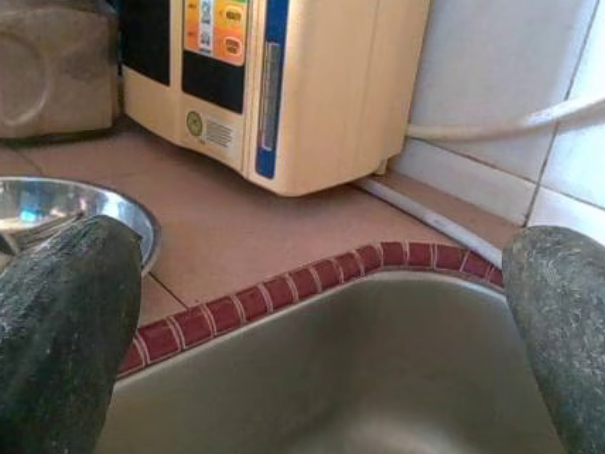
**Question:** Compared with the spot at pixel column 597, row 60, is the spot at pixel column 197, row 432 closer to the camera? True or false?
**Answer:** true

**Question:** What's the z-distance of the spot at pixel column 197, row 3 from the camera? Roughly is fine. Spell it out.
**Answer:** three hundred eighty-six millimetres

**Question:** Which is farther out, the spot at pixel column 205, row 239 or the spot at pixel column 55, row 446?
**Answer:** the spot at pixel column 205, row 239

